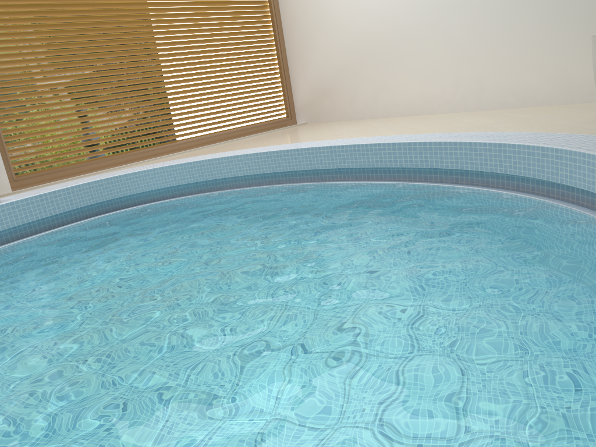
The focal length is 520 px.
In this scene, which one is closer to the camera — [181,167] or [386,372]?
[386,372]

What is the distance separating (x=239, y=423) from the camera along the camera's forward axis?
148 centimetres

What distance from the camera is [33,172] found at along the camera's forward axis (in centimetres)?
574

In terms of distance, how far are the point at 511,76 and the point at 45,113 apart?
5.19 m

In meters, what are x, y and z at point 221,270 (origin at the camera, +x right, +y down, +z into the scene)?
(-0.41, 0.25, 2.78)

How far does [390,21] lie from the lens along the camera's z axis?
255 inches

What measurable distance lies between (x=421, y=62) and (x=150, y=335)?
5304mm

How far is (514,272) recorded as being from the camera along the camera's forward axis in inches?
86.0

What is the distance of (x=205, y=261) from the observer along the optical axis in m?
2.97

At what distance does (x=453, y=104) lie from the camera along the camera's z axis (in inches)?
244

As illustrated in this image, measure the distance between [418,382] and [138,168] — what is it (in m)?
4.07

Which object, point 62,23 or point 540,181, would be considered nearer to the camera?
point 540,181

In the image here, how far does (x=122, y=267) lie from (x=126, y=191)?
6.15ft

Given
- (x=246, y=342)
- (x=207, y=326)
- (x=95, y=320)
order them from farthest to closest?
(x=95, y=320)
(x=207, y=326)
(x=246, y=342)

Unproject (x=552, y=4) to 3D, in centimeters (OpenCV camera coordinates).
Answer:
(254, -218, 514)

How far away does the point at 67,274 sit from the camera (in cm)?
314

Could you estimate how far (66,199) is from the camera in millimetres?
4489

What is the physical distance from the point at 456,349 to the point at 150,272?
6.09 feet

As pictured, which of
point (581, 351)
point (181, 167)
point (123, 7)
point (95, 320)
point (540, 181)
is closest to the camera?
point (581, 351)

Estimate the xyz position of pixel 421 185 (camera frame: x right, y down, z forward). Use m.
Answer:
(0.95, -0.29, 3.96)

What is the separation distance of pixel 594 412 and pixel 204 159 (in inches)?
162

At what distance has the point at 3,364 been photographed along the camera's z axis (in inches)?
81.9
